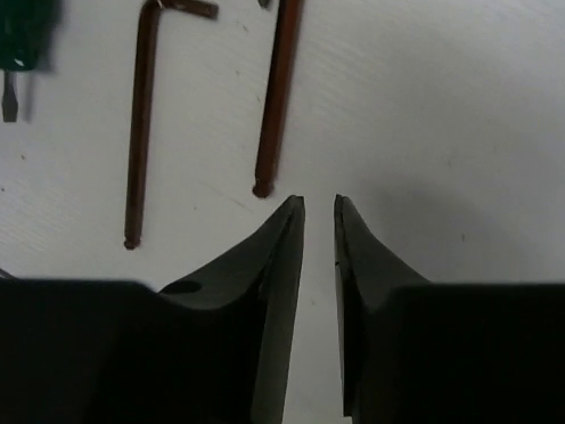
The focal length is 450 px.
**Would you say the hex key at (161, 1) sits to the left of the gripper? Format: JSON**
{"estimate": true}

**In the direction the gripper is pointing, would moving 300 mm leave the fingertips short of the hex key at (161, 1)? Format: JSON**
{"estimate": false}

